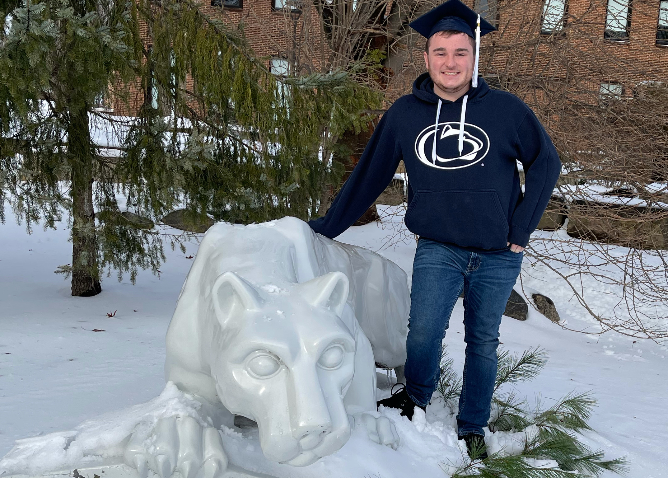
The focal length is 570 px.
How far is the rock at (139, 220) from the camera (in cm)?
510.5
